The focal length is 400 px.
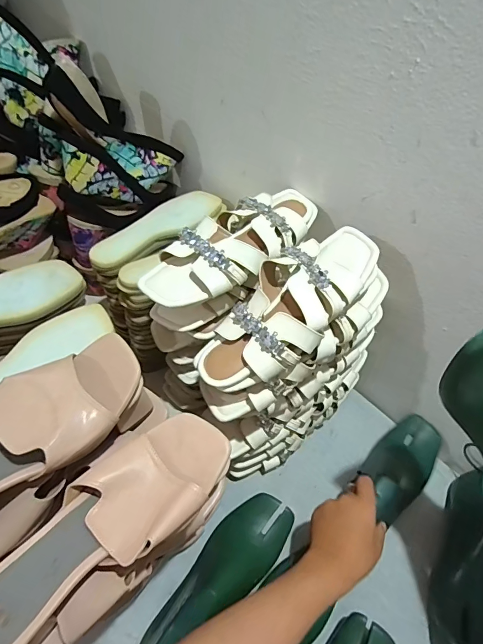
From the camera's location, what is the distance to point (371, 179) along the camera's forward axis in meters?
0.460

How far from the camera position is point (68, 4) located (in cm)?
72.2

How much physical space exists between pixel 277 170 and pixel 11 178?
419 millimetres

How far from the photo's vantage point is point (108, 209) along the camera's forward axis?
0.650m

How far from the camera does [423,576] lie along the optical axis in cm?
51.6

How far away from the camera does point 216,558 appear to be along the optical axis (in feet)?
1.581

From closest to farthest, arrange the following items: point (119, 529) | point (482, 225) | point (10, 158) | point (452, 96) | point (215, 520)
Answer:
point (119, 529) → point (452, 96) → point (482, 225) → point (215, 520) → point (10, 158)

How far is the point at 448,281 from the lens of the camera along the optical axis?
18.02 inches

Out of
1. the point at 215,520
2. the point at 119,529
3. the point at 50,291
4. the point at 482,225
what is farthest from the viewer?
the point at 215,520

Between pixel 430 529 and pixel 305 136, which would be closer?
pixel 305 136

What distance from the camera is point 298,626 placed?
1.193 ft

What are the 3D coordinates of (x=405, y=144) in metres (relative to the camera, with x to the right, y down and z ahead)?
(0.171, -0.184, 0.411)

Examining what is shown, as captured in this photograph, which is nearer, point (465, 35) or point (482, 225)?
point (465, 35)

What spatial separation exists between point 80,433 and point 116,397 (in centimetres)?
4.4

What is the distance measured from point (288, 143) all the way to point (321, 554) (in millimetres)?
489

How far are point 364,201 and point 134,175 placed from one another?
0.393m

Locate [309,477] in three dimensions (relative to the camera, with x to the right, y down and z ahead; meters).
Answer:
(0.101, 0.232, 0.590)

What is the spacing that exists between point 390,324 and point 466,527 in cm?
28.9

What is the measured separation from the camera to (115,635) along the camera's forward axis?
45.4cm

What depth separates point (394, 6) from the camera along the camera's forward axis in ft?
1.153

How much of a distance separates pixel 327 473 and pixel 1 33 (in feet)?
2.738

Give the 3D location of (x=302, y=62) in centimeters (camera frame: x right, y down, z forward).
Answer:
(6.9, -29.2, 44.6)

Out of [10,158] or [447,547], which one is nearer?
[447,547]
